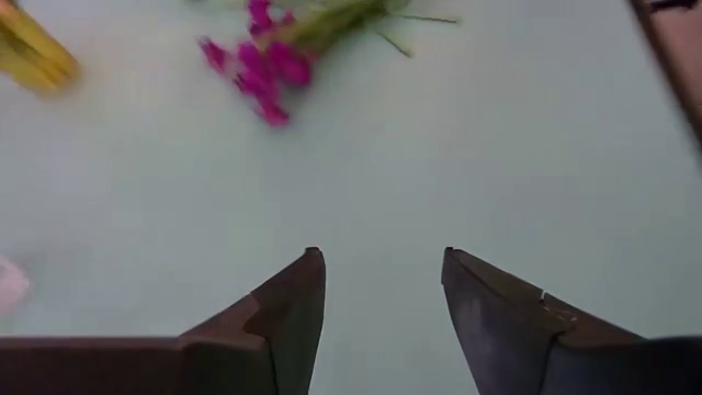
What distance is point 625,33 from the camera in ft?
0.942

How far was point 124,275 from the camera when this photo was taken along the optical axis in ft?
0.914

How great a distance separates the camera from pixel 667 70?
0.871 feet

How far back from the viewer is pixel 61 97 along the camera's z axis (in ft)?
1.278

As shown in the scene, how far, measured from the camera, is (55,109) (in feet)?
1.256

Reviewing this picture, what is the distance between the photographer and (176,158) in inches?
12.66

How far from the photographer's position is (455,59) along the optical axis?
12.18 inches

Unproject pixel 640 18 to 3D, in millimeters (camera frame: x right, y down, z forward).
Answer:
(237, -151, 291)

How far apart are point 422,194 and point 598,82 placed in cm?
16.5

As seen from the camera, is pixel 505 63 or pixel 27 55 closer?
pixel 505 63

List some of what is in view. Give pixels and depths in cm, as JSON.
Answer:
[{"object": "loose flowers", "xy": [263, 67], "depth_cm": 29.8}]

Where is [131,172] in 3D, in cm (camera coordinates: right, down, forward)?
(-20.5, -2.6, 32.4)

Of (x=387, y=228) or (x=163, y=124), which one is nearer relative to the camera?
(x=387, y=228)

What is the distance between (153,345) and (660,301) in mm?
263

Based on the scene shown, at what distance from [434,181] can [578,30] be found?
0.188 m

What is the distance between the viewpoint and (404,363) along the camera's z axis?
0.214 m

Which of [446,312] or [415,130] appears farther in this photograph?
[415,130]

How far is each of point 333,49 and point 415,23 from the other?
3.20 inches
